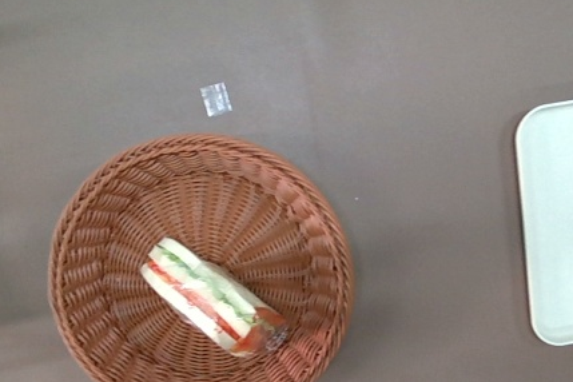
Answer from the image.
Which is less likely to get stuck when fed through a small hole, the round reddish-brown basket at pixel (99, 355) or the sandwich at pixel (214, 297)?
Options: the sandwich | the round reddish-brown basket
the sandwich
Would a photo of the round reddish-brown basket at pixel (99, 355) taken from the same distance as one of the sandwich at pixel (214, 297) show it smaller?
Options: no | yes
no
